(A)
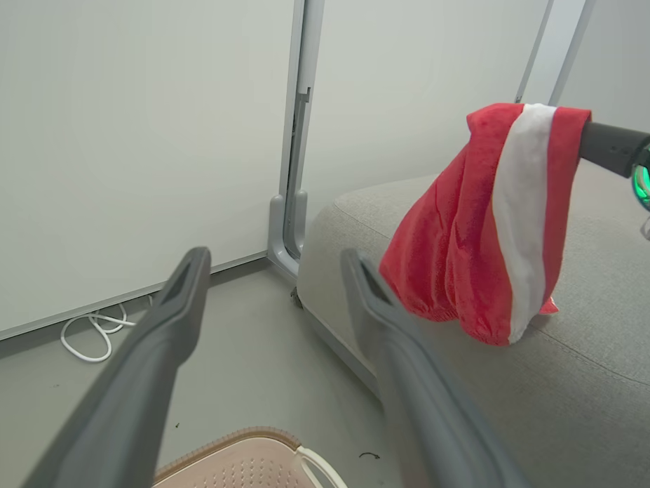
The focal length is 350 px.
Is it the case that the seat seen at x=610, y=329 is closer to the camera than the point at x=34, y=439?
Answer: yes
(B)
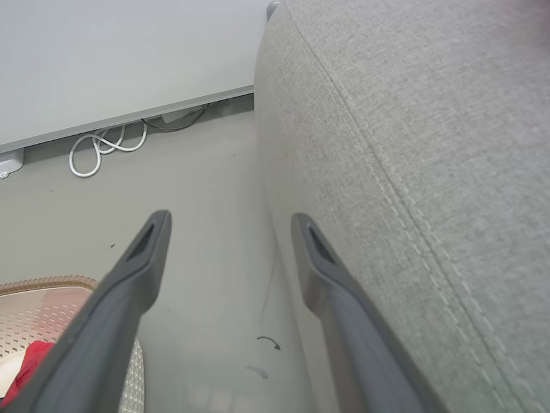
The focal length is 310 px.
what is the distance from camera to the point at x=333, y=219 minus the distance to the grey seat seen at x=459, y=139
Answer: I'd say 32mm.
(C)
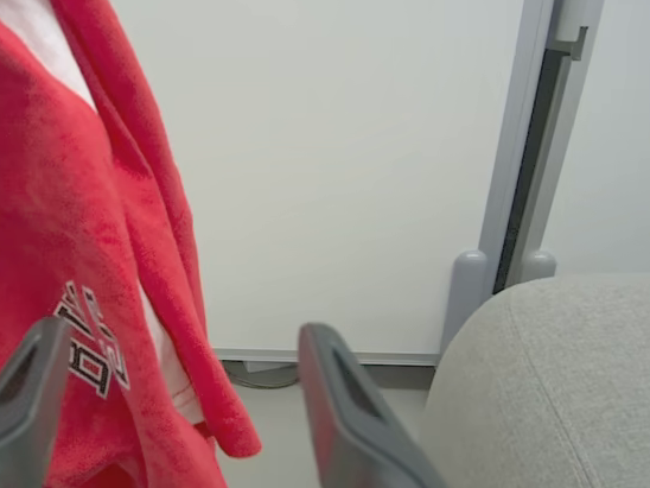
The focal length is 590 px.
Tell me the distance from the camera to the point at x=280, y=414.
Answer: It's 833mm away.
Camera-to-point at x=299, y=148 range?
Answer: Close to 723mm.
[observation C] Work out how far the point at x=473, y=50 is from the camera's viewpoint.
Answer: It's roughly 694mm from the lens.
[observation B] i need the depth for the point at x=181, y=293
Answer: About 466mm.
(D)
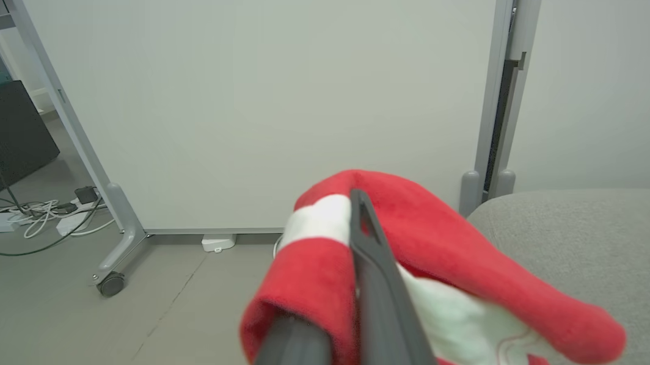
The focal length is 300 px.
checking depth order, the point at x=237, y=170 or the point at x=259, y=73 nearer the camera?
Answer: Should be the point at x=259, y=73.
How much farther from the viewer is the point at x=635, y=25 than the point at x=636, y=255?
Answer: Roughly 204mm.
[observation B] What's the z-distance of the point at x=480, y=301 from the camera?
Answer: 111mm, roughly.
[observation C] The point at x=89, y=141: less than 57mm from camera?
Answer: no
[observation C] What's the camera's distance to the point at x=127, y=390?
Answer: Depth: 133mm.
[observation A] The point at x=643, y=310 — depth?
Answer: Roughly 413mm.
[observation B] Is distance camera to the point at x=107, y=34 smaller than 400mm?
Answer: no
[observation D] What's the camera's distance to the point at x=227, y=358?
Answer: Somewhere near 624mm.
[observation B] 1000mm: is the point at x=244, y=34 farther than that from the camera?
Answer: no
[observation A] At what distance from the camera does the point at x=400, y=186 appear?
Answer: Approximately 699mm.
